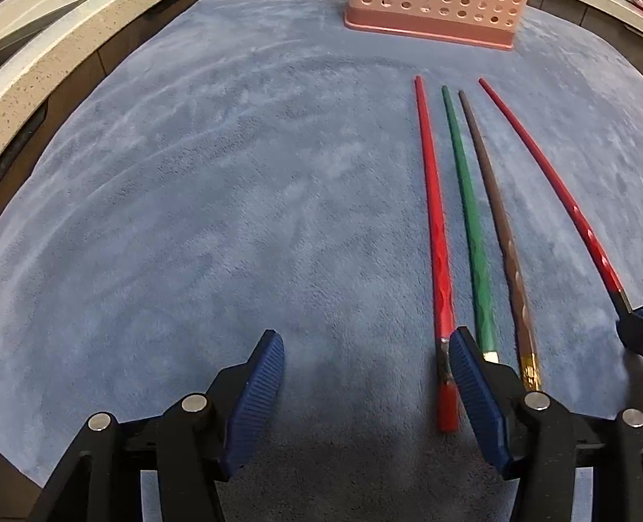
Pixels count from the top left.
Input: Pixel x=345, y=409 — depth?
a. 12.6 centimeters
b. 7.1 centimeters
c. 39.9 centimeters
d. 22.4 centimeters
Output: a
Input: Pixel x=382, y=91 — depth?
a. 10.9 centimeters
b. 22.3 centimeters
Output: b
Input: Pixel x=490, y=268 — depth?
a. 27.1 centimeters
b. 15.4 centimeters
Output: b
